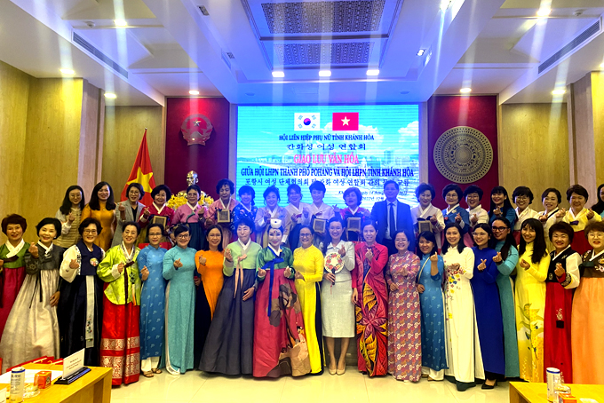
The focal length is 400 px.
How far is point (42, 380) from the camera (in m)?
2.160
